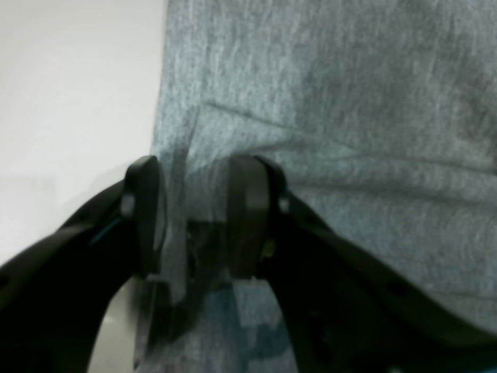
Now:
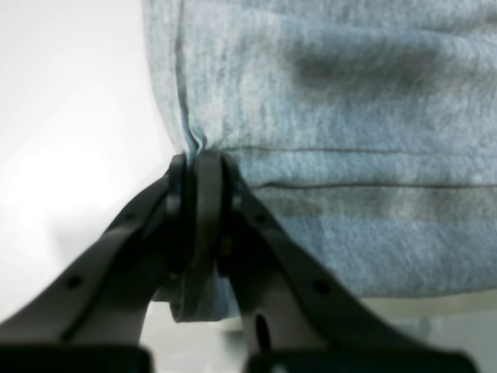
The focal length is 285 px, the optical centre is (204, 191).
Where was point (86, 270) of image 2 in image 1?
on the gripper
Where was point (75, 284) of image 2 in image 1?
on the gripper
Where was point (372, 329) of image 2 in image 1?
on the gripper
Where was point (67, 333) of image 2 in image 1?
on the gripper
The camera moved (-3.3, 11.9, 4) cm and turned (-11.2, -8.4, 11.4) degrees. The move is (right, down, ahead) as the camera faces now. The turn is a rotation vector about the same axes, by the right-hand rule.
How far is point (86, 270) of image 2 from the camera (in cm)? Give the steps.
Same point in image 1: it moves with the camera, so can't triangulate
Estimated depth: about 6.6 cm
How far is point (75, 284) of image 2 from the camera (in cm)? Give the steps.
Same point in image 1: it moves with the camera, so can't triangulate
Estimated depth: about 6.4 cm
